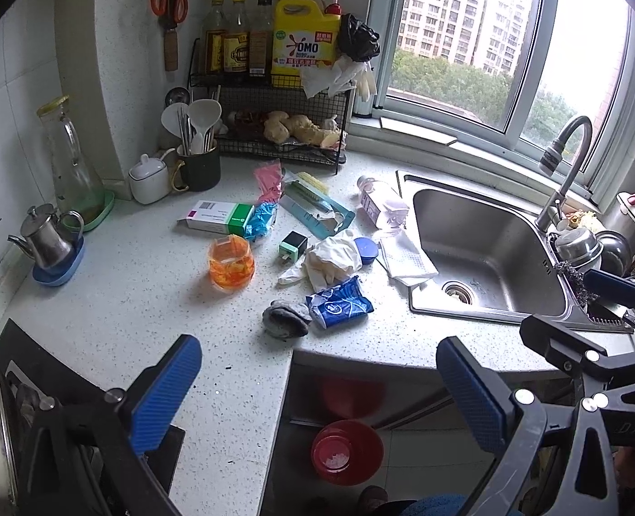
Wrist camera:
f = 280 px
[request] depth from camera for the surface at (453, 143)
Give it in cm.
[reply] Approximately 65.8 cm
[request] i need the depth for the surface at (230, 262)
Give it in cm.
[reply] Approximately 33.4 cm
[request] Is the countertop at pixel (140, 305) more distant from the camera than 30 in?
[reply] No
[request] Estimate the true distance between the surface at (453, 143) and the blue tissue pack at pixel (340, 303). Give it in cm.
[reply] Approximately 59.5 cm
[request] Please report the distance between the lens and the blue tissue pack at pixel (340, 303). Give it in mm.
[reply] Approximately 355 mm
